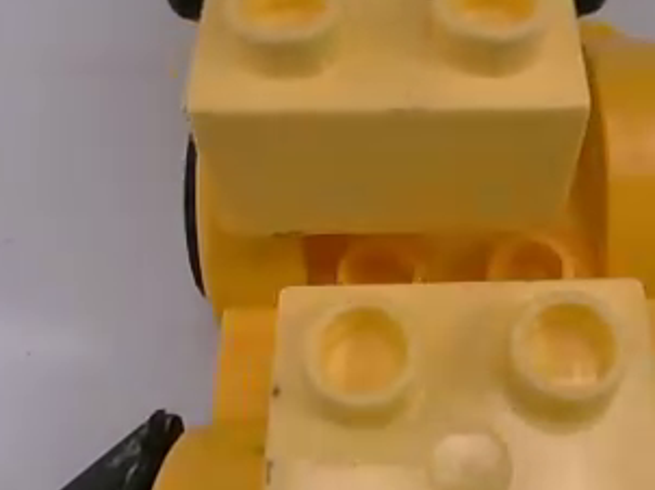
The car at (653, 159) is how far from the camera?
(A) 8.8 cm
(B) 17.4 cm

A

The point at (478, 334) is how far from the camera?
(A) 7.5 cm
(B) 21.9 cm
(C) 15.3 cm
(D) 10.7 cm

A

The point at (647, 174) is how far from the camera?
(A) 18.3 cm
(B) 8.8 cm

B

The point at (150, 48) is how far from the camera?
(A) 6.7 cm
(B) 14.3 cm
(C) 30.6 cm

B

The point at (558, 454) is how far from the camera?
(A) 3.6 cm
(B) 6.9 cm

B

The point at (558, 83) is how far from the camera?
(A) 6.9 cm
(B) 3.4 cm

A

